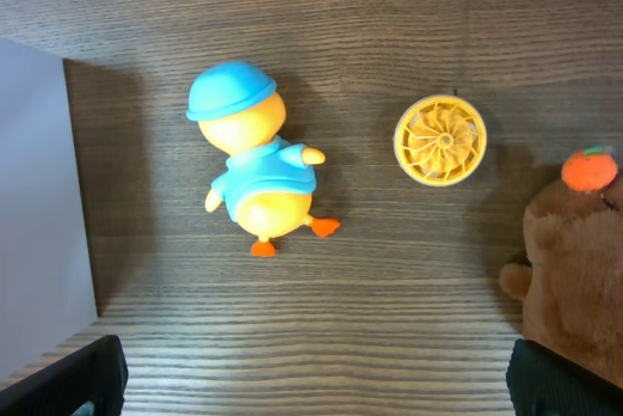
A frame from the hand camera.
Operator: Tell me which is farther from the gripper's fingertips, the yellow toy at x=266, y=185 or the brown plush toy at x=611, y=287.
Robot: brown plush toy
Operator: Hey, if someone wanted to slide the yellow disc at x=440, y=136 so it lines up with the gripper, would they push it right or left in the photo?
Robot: left
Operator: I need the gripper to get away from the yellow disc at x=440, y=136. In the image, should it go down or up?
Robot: down
